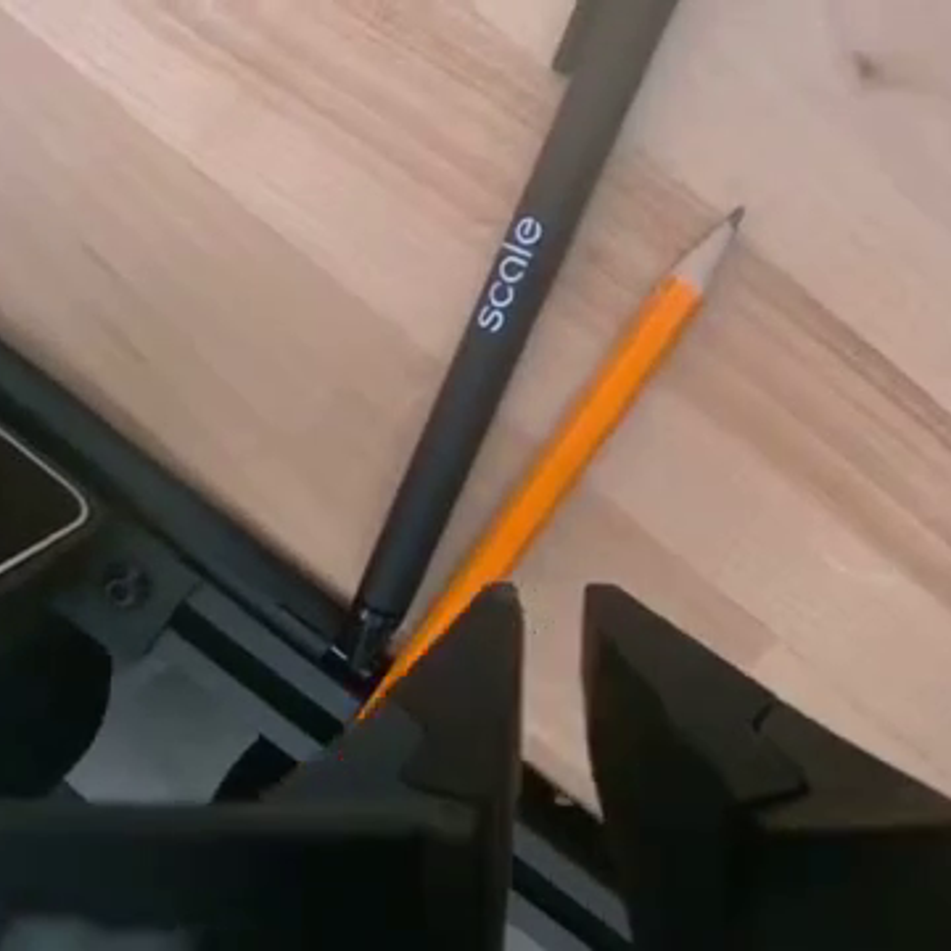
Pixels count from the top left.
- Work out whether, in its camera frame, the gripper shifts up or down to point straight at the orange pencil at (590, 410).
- up
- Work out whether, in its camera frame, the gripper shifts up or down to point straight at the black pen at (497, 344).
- up
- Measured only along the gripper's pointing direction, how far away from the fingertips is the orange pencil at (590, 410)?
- approx. 0.036 m
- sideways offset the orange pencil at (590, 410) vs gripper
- right: 0.009 m
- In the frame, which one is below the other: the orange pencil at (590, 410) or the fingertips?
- the fingertips
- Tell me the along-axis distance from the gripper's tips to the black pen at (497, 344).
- approx. 0.038 m
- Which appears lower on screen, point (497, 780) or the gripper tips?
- point (497, 780)
